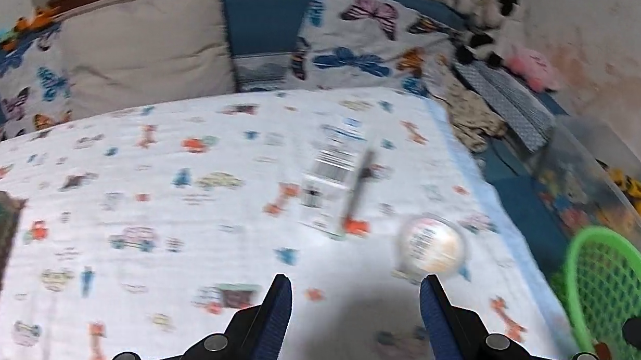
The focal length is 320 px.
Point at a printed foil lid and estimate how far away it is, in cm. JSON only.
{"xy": [431, 247], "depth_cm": 28.5}
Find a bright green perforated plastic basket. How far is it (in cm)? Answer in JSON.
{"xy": [614, 317], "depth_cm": 38.2}
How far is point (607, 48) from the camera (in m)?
0.73
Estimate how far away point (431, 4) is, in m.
1.10
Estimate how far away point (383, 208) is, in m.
0.34
